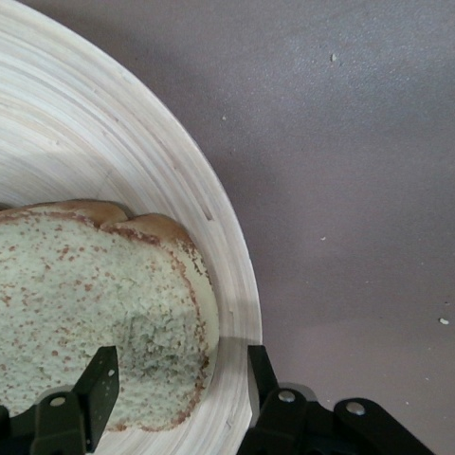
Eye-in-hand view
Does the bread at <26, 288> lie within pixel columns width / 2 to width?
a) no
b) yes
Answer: a
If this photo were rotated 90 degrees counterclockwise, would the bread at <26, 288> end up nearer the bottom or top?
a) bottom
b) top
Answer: a
